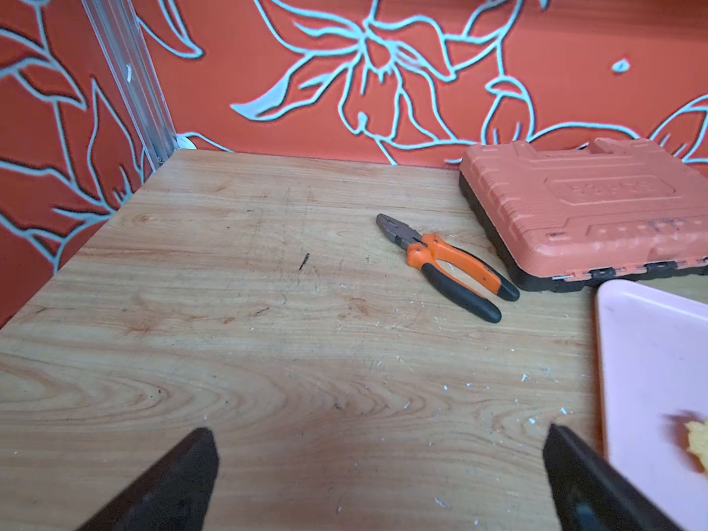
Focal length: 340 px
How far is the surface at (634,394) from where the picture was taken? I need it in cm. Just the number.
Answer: 24.7
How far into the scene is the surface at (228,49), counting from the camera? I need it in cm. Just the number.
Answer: 43.6
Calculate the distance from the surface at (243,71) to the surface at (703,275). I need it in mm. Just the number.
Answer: 583
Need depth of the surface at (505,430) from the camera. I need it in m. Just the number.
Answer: 0.236
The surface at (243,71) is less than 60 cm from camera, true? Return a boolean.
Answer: True
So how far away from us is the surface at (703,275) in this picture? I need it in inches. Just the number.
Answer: 13.0
